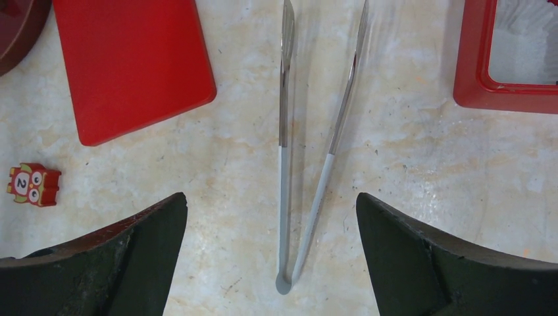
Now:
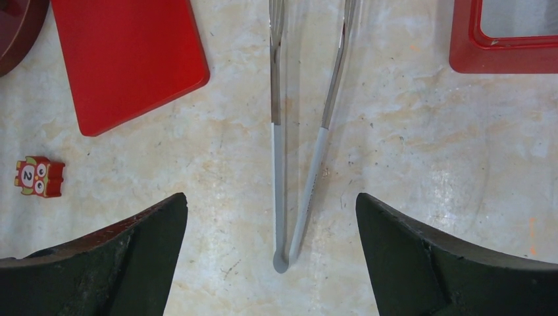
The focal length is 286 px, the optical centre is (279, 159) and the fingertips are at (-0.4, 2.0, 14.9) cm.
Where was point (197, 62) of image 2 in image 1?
[204, 79]
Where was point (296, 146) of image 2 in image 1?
[301, 168]
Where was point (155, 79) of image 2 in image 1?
[160, 92]
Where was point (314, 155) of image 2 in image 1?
[322, 179]
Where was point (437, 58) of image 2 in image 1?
[442, 91]
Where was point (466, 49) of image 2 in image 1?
[472, 88]
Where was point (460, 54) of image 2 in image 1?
[465, 91]
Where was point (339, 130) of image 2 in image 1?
[343, 155]
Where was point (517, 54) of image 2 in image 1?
[519, 97]
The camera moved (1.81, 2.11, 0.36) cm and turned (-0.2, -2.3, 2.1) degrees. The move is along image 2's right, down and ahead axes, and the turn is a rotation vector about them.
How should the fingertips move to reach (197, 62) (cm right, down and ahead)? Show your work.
Same point in image 1: (204, 79)
Lens distortion: small
Corrected for the turn = (204, 79) rotated by (0.2, 2.3, -2.1) degrees = (213, 81)
Disparity in y = 81 - 62 = 19 px
Pixels from centre = 81 - 159 = -78 px
Depth = (focal length × move down - pixels from centre × move ahead) / disparity = (286 × 2.11 - (-78) × 0.36) / 19 = (603.46 - (-28.08)) / 19 = 631.54 / 19 = 33.2 cm
Right of the camera = (x - centre x) × depth / focal length = (197 - 279) × 33.2 / 286 = -9.5 cm
Down from the camera = (y - centre y) × depth / focal length = (62 - 159) × 33.2 / 286 = -11.3 cm
Offset = (right, down, depth) - fingertips = (-9.5, -11.3, 33.2) - (-0.4, 2.0, 14.9) = (-9.1, -13.3, 18.3) cm
Between the fingers? no
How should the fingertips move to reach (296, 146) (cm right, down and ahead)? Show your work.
Same point in image 1: (301, 168)
Lens distortion: small
Corrected for the turn = (301, 168) rotated by (0.2, 2.3, -2.1) degrees = (313, 166)
Disparity in y = 166 - 146 = 20 px
Pixels from centre = 166 - 159 = 7 px
Depth = (focal length × move down - pixels from centre × move ahead) / disparity = (286 × 2.11 - 7 × 0.36) / 20 = (603.46 - 2.52) / 20 = 600.94 / 20 = 30.0 cm
Right of the camera = (x - centre x) × depth / focal length = (296 - 279) × 30.0 / 286 = 1.8 cm
Down from the camera = (y - centre y) × depth / focal length = (146 - 159) × 30.0 / 286 = -1.4 cm
Offset = (right, down, depth) - fingertips = (1.8, -1.4, 30.0) - (-0.4, 2.0, 14.9) = (2.2, -3.4, 15.1) cm
Between the fingers? no
